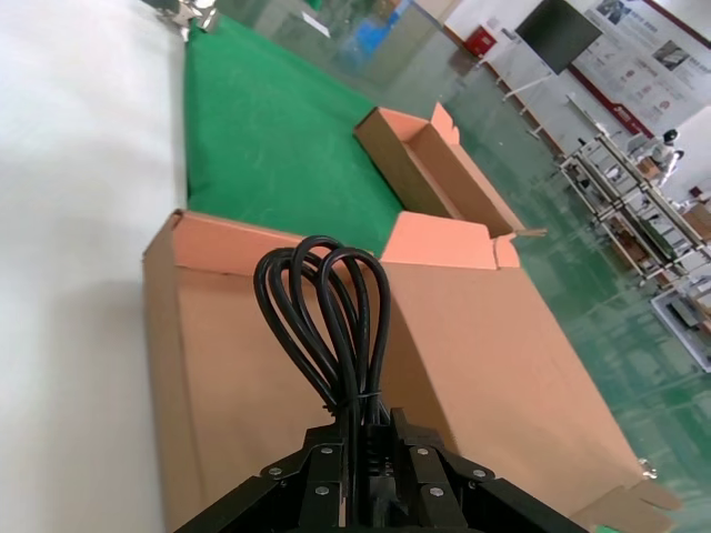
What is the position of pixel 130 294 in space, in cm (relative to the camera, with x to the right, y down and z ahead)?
(-14.3, 1.7, 27.2)

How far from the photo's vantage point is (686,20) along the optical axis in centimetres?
493.0

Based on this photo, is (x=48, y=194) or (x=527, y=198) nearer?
(x=48, y=194)

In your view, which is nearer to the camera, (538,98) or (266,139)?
(266,139)

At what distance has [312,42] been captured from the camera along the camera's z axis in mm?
2811

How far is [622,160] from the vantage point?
14.946 ft

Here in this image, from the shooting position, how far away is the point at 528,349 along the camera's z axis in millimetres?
407

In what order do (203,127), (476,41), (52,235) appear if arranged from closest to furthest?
(52,235) < (203,127) < (476,41)

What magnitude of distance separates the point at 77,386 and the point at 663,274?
498.2 cm

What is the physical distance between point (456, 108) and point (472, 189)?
11.909ft

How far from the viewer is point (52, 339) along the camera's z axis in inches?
8.98

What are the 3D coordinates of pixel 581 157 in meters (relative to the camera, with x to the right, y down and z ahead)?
(2.606, -1.296, 5.029)

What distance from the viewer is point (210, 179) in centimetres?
37.8

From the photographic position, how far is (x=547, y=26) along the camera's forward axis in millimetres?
5368

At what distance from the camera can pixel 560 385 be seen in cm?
39.9

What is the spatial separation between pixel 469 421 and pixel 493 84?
6.346 meters

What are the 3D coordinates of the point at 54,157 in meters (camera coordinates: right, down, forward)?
(-0.207, -0.076, 0.294)

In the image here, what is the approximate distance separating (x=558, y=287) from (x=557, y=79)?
4.288 m

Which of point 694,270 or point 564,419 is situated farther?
point 694,270

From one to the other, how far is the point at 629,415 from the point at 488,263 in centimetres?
239.2

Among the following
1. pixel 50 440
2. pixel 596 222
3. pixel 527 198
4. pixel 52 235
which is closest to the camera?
pixel 50 440

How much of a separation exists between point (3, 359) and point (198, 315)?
0.104 meters

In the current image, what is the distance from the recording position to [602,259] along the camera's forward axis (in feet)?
13.167
